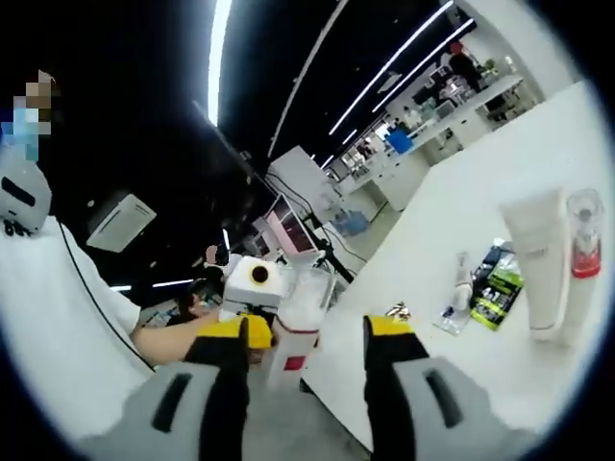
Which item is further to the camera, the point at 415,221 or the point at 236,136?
the point at 236,136

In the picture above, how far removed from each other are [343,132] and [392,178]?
3310mm

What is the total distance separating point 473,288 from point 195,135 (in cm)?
299.0

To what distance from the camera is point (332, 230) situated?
237.6cm

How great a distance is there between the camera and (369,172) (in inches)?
133.04

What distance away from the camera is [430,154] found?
8.272 feet

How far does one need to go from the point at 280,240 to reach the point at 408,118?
488.5cm

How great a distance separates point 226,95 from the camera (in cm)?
206.5

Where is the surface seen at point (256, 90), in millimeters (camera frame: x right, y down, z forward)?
(-710, -1989, 2335)

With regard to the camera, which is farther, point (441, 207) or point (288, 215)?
point (288, 215)

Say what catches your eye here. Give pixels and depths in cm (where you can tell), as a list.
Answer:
- green sachet (500,282)
- small tube (458,278): 25.5 cm
- pump bottle (581,254)
- gold sachet (397,311): 36.1 cm
- white tube (538,264)

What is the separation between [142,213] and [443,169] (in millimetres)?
3201

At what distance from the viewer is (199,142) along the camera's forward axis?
2.384m

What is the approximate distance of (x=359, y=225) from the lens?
370.5cm

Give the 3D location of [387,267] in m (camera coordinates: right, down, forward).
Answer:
(0.240, 0.112, 0.550)

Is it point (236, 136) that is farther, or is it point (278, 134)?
point (278, 134)

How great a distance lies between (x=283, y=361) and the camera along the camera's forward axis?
4.71 inches

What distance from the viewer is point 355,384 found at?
0.266 metres
